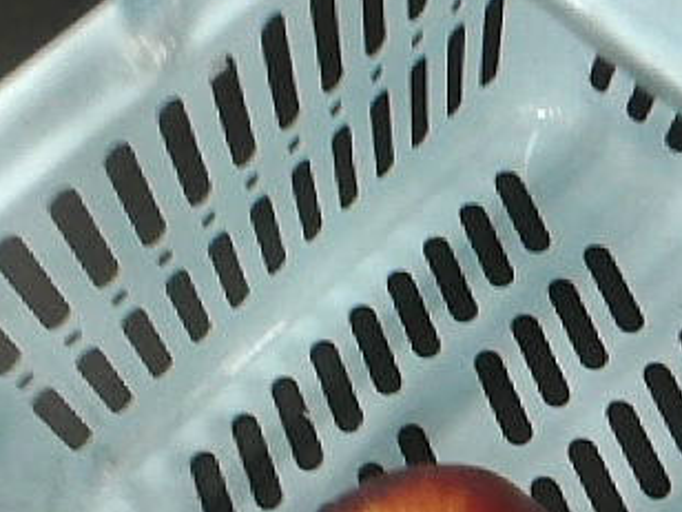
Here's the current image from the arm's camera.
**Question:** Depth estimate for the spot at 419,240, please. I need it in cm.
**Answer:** 38.4cm

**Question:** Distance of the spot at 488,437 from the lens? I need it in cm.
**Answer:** 36.2cm

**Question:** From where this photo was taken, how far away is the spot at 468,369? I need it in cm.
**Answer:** 37.1cm

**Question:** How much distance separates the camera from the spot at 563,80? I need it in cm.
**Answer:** 37.3cm

